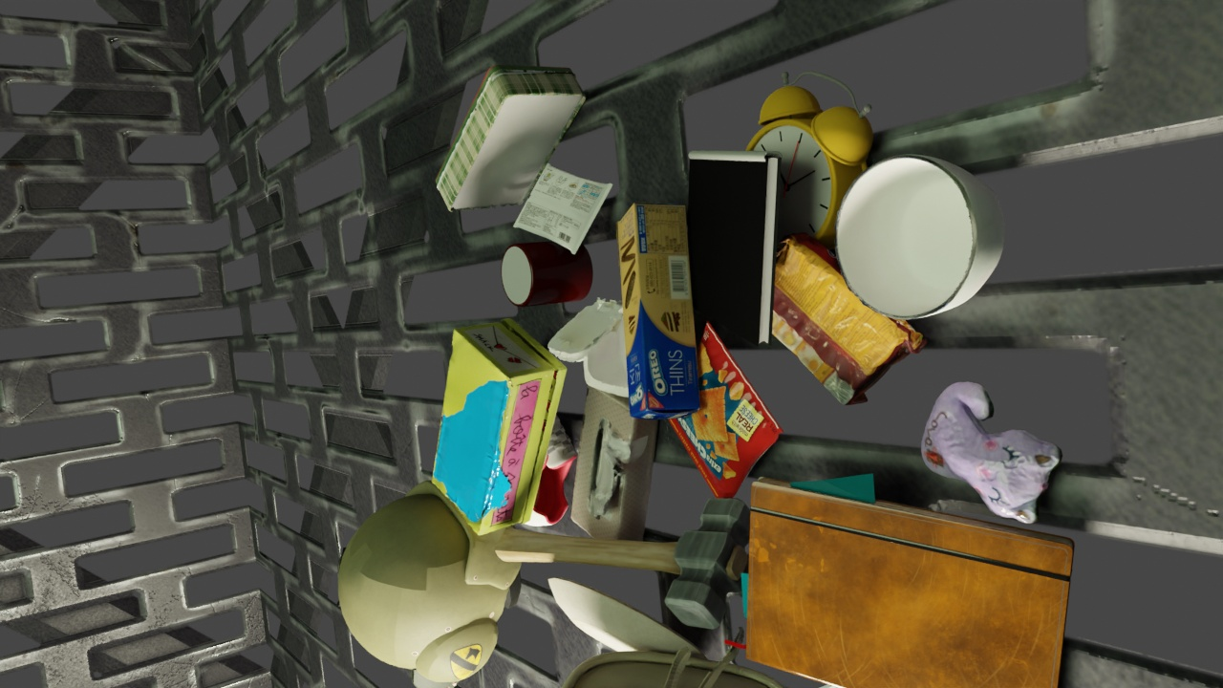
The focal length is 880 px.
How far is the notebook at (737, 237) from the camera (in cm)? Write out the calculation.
Endpoints: (735, 152), (728, 346)
Actual span ≈ 17.0 cm
Apparent span = √((735 − 728)² + (346 − 152)²) = 194 px
Depth = focal length × actual span ÷ apparent span = 880 × 17.0 ÷ 194 = 77.1 cm
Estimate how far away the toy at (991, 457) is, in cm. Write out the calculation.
Endpoints: (931, 409), (1047, 487)
Actual span ≈ 10.0 cm
Apparent span = √((1047 − 931)² + (487 − 409)²) = 140 px
Depth = focal length × actual span ÷ apparent span = 880 × 10.0 ÷ 140 = 62.9 cm
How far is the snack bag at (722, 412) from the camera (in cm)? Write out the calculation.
Endpoints: (709, 323), (733, 497)
Actual span ≈ 16.9 cm
Apparent span = √((733 − 709)² + (497 − 323)²) = 176 px
Depth = focal length × actual span ÷ apparent span = 880 × 16.9 ÷ 176 = 84.5 cm
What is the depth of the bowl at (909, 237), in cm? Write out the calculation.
Endpoints: (836, 235), (1003, 235)
Actual span ≈ 12.0 cm
Apparent span = 1003 − 836 = 167 px
Depth = focal length × actual span ÷ apparent span = 880 × 12.0 ÷ 167 = 63.2 cm
